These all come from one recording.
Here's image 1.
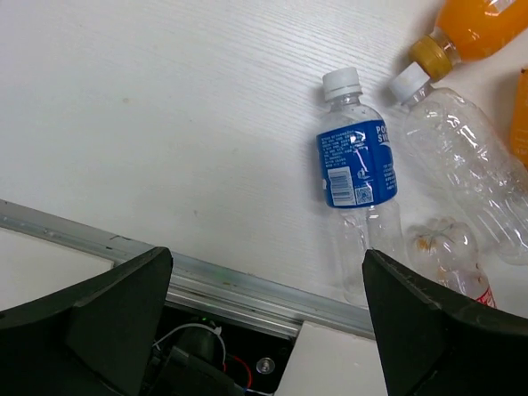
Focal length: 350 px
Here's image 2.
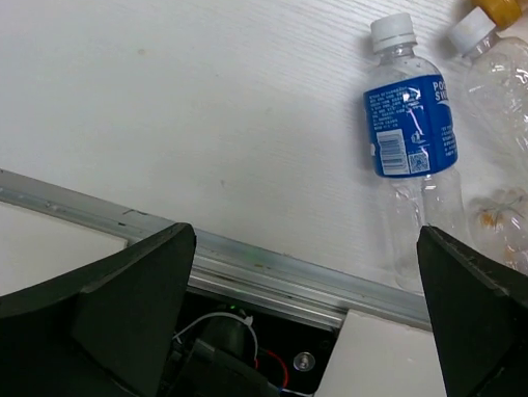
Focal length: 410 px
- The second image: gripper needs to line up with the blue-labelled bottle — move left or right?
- right
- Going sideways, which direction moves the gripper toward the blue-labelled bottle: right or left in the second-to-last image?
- right
